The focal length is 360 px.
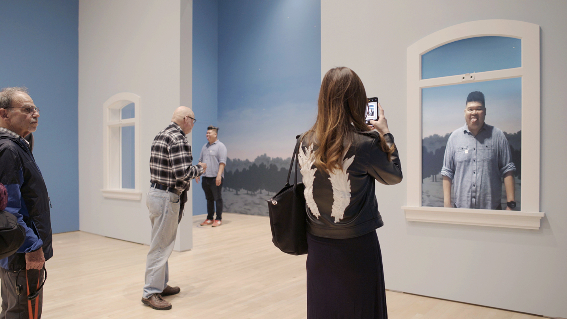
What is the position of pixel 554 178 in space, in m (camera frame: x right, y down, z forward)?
(2.17, 0.16, 2.91)

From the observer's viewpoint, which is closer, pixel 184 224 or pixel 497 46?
pixel 497 46

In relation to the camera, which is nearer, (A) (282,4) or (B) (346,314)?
(B) (346,314)

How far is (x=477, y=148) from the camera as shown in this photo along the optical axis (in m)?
3.24

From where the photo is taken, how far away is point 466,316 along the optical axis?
2941 millimetres

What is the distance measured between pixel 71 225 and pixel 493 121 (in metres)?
7.10

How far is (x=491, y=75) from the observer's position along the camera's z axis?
10.3ft

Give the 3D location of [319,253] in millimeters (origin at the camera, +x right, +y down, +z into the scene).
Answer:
(160, 412, 1590)

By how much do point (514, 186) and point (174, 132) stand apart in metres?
2.97

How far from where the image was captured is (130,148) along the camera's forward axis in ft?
20.7

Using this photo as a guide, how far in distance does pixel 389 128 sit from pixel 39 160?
6074 millimetres

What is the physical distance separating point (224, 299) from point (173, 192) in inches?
43.7

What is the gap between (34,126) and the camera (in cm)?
217

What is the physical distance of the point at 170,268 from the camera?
4395 mm

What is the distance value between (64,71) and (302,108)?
4809 mm

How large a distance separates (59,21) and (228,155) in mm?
4611

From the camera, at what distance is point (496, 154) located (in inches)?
124

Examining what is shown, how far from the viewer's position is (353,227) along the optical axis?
1.52 m

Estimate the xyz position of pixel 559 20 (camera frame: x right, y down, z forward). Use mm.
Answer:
(2209, -1112, 2904)

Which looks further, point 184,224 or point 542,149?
point 184,224

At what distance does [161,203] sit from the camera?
318cm

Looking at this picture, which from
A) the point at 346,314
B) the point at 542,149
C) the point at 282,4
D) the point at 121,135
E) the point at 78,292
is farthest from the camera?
the point at 282,4

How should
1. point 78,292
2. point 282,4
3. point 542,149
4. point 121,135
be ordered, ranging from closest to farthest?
point 542,149
point 78,292
point 121,135
point 282,4
